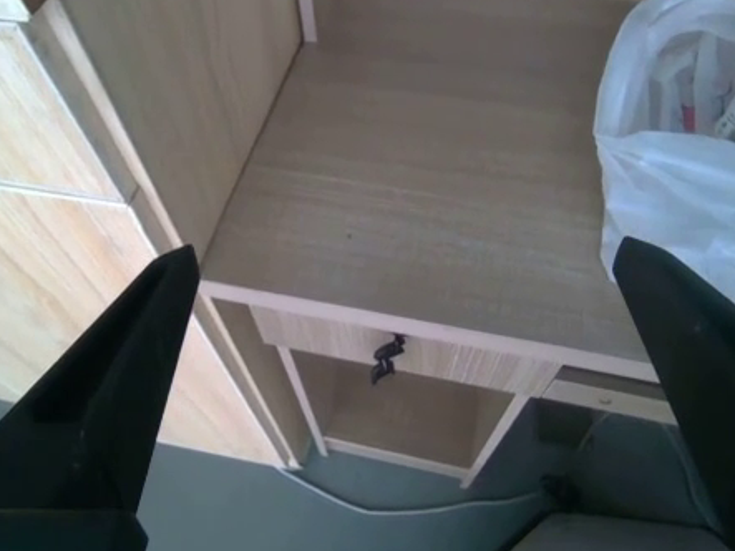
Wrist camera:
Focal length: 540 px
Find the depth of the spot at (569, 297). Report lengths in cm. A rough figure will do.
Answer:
45 cm
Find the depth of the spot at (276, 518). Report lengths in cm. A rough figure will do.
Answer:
104 cm
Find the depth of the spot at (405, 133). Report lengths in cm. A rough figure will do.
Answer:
55 cm
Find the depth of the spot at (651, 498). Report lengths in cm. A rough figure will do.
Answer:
103 cm
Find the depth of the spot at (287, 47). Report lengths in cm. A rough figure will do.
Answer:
59 cm
